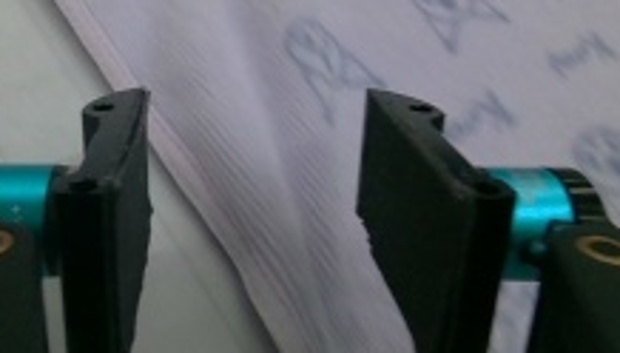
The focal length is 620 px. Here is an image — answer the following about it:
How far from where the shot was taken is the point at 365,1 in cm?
17.7

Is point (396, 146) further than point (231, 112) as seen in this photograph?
No

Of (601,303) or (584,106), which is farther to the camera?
(584,106)

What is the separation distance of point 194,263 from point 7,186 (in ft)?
0.154

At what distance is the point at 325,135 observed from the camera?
133mm

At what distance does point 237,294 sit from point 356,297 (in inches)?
0.89

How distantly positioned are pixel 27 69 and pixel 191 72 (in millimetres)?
35

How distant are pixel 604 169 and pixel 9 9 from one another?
0.507ft

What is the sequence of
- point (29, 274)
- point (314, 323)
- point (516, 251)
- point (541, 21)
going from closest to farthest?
point (29, 274) < point (516, 251) < point (314, 323) < point (541, 21)

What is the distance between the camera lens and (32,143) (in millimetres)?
113

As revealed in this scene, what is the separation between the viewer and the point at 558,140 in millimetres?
178

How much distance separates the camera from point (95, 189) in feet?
0.222

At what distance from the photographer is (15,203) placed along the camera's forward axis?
0.072m

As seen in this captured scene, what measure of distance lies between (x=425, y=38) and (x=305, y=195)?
0.269 feet

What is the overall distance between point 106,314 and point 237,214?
48 mm

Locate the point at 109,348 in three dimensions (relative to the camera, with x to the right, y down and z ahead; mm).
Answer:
(-23, 20, 71)

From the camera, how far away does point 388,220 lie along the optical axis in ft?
0.305

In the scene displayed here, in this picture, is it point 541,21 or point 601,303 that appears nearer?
point 601,303

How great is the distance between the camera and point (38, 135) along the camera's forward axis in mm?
114

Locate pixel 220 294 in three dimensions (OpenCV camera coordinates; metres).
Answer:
(-0.016, 0.021, 0.113)

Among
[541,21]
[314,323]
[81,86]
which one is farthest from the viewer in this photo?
[541,21]

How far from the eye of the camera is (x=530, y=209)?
3.27 inches

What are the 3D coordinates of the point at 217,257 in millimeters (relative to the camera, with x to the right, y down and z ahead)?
(-18, 15, 116)
